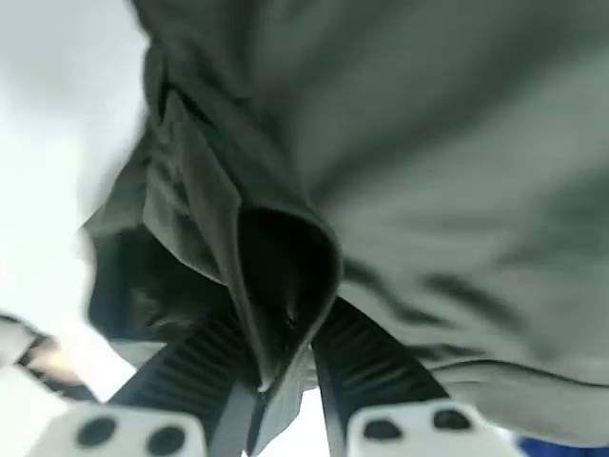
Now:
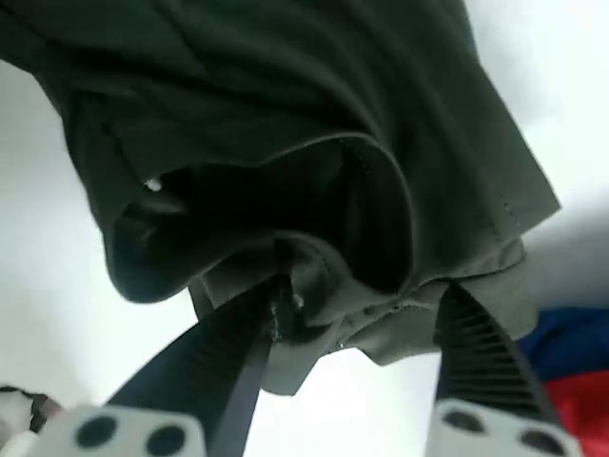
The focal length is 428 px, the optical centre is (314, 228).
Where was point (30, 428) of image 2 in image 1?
[19, 366]
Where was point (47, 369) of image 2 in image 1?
[70, 314]
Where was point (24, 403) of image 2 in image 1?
[25, 339]
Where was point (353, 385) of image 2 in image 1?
hidden
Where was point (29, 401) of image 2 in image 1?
[31, 338]
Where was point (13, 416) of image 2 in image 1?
[11, 352]
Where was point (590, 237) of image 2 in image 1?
out of view
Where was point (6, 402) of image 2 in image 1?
[6, 334]
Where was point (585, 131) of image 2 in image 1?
out of view
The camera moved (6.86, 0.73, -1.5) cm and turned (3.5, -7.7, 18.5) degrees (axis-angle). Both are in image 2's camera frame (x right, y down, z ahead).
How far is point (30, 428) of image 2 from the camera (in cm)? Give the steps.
In image 1: (19, 366)
Lens distortion: small
Corrected for the turn = (19, 366) rotated by (-3.5, 7.7, -18.5) degrees = (148, 459)
Shift in x = 148 − 30 = 118 px
Pixels from centre = 148 − 314 = -166 px
Depth = (focal length × move right − pixels from centre × move ahead) ÷ shift = (428 × 6.86 − (-166) × (-1.5)) ÷ 118 = (2936.08 − 249) ÷ 118 = 2687.08 ÷ 118 = 22.8 cm
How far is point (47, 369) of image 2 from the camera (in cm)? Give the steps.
In image 1: (70, 314)
Lens distortion: small
Corrected for the turn = (70, 314) rotated by (-3.5, 7.7, -18.5) degrees = (178, 397)
Shift in x = 178 − 47 = 131 px
Pixels from centre = 178 − 314 = -136 px
Depth = (focal length × move right − pixels from centre × move ahead) ÷ shift = (428 × 6.86 − (-136) × (-1.5)) ÷ 131 = (2936.08 − 204) ÷ 131 = 2732.08 ÷ 131 = 20.9 cm
